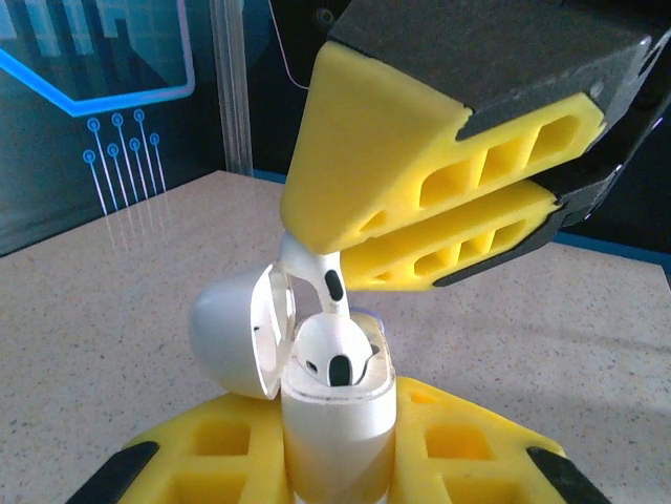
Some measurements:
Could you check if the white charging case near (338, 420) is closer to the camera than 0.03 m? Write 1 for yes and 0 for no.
0
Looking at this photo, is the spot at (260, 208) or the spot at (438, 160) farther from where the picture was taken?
spot at (260, 208)
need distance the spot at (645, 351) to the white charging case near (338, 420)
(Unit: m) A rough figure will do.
0.41
